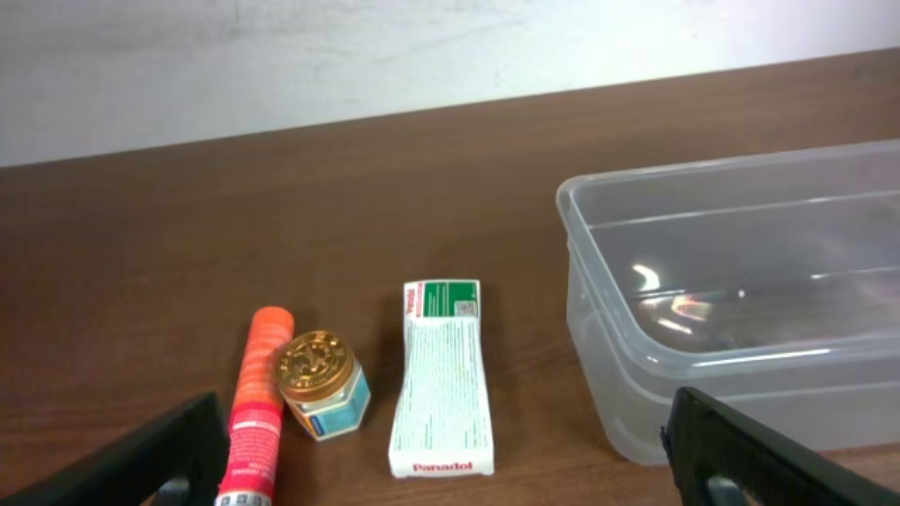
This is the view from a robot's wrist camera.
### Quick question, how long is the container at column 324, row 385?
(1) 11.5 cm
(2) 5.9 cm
2

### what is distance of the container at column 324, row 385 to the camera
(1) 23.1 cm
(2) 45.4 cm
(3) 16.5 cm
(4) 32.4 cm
1

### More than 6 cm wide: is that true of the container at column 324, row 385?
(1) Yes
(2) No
2

